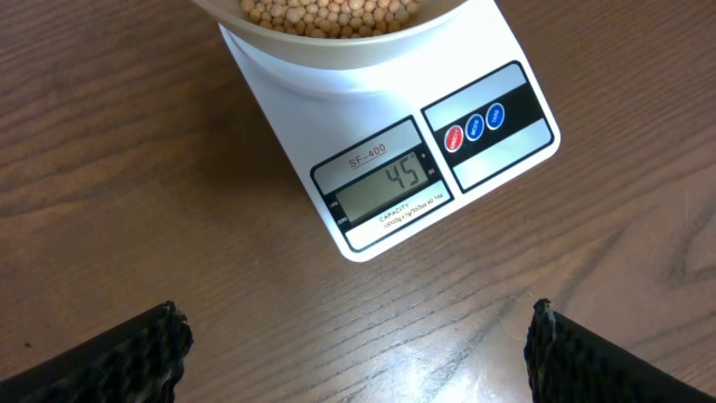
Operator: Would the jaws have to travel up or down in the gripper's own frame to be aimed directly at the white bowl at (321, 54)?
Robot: You'd move up.
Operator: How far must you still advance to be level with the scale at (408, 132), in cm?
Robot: Something like 13.9 cm.
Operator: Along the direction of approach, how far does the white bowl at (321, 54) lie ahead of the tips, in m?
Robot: 0.079 m.
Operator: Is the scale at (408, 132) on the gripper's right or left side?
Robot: Right!
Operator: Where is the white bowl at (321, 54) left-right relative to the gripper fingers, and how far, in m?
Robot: Should be 0.014 m to the left.
